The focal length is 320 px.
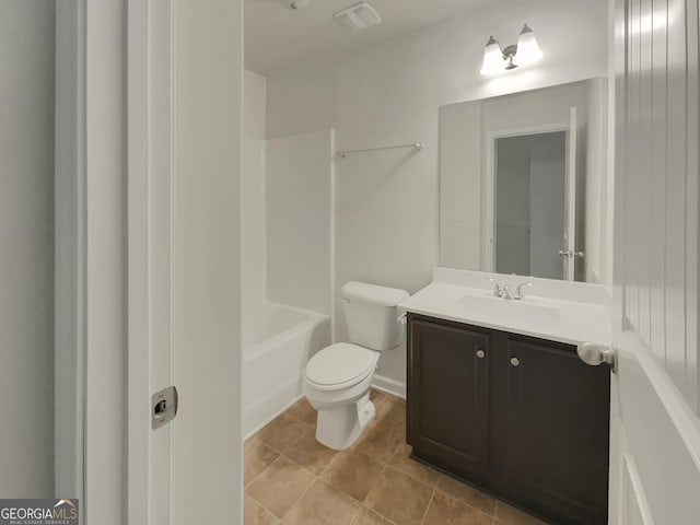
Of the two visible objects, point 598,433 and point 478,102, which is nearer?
point 598,433

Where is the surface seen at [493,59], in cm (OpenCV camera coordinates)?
(76, -107, 168)

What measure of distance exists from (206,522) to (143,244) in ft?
1.80

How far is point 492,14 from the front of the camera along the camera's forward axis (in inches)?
68.2

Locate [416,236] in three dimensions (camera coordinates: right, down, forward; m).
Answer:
(0.43, -0.17, 2.07)

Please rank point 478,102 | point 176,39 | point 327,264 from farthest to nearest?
point 327,264 > point 478,102 > point 176,39

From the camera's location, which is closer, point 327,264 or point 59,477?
point 59,477

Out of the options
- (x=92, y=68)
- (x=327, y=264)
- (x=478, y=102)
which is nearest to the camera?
(x=92, y=68)

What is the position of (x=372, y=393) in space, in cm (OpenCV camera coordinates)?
(16, 94, 228)

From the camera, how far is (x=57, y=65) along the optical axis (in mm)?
410

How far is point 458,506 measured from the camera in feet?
4.58

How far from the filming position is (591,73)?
152 cm

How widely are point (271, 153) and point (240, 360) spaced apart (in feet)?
7.83

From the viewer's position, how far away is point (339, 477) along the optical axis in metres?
1.55

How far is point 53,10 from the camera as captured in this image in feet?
1.42

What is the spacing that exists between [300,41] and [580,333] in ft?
7.53

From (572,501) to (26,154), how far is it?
6.10 ft

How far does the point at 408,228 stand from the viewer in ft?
6.86

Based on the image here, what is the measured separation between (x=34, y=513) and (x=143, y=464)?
0.16 m

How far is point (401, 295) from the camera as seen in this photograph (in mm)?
2000

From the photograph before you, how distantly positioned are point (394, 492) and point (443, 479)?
26 cm

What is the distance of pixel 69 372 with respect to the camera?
423 mm

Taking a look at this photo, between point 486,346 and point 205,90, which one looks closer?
point 205,90
